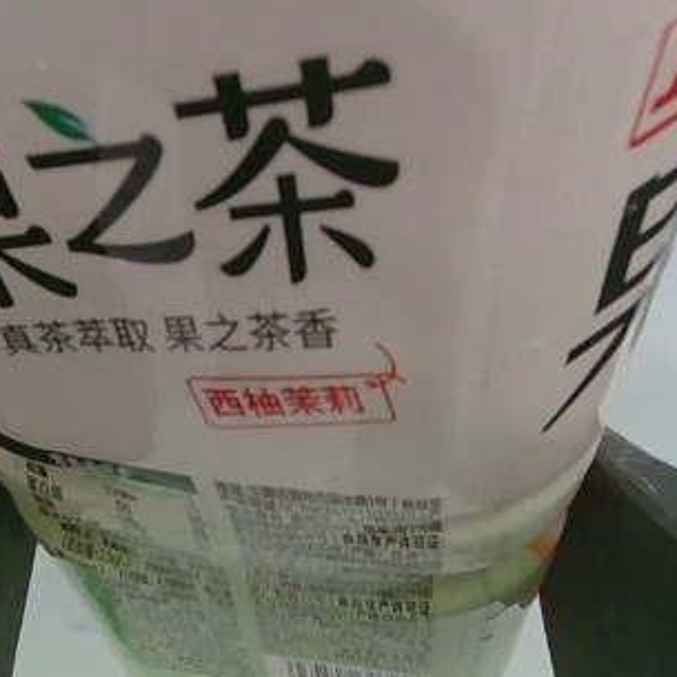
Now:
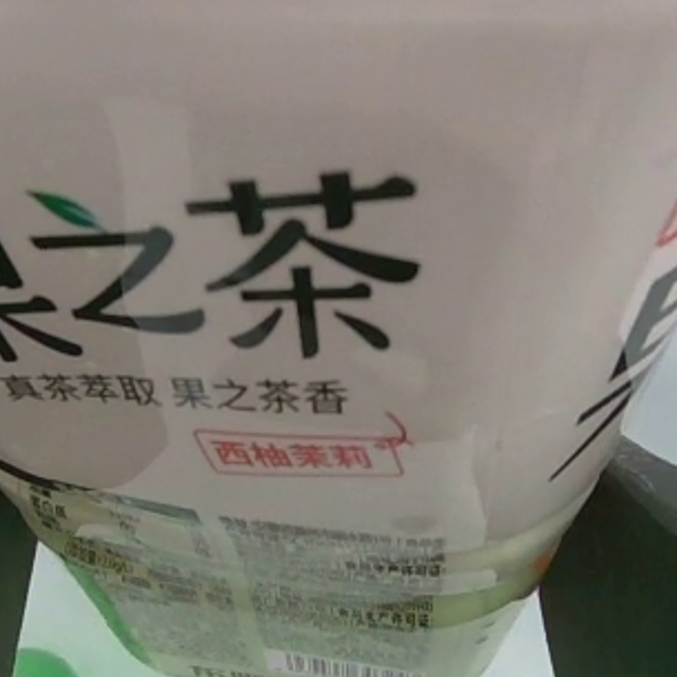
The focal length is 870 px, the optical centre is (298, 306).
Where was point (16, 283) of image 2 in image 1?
moved
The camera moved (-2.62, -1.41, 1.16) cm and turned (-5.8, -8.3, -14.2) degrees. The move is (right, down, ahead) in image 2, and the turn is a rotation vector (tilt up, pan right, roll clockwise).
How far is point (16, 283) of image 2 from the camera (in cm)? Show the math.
Same point in image 1: it moved, so can't triangulate
Depth ≈ 6.8 cm
